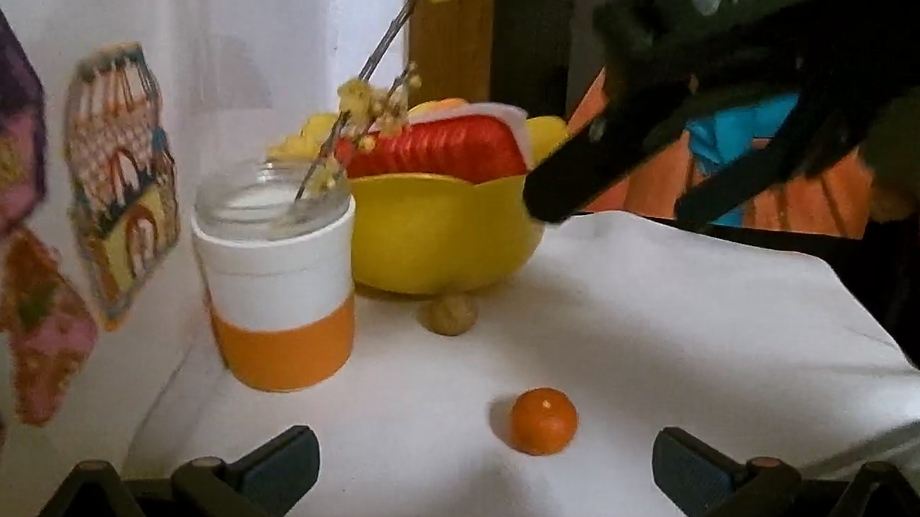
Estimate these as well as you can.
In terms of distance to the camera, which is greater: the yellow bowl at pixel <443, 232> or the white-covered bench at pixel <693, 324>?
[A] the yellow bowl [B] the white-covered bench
B
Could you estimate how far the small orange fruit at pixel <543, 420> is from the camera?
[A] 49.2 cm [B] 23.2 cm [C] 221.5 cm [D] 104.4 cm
B
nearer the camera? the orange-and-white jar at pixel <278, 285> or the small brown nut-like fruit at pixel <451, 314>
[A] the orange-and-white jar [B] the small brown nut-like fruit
A
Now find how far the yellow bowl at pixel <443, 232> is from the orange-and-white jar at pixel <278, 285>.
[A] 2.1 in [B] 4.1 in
B
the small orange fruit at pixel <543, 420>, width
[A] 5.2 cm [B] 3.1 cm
B
